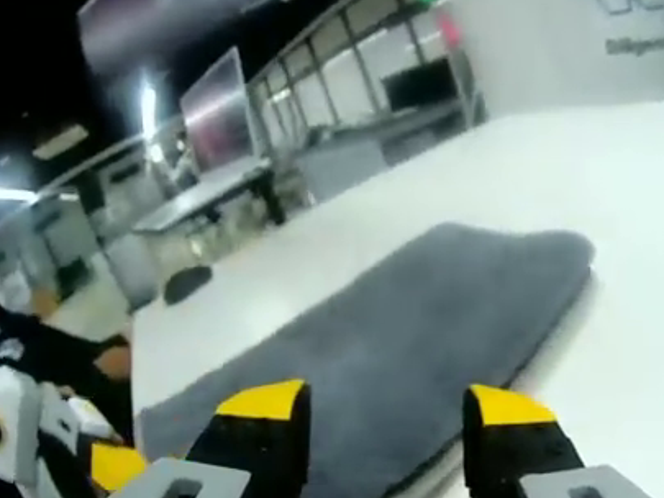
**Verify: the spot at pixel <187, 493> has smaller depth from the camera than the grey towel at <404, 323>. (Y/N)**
Y

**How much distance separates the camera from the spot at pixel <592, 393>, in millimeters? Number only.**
132

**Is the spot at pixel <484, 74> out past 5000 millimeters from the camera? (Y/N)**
N

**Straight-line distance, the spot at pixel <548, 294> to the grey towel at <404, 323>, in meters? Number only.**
0.096

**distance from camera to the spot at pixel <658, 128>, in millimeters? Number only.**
400

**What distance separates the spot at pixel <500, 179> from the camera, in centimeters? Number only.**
47.9

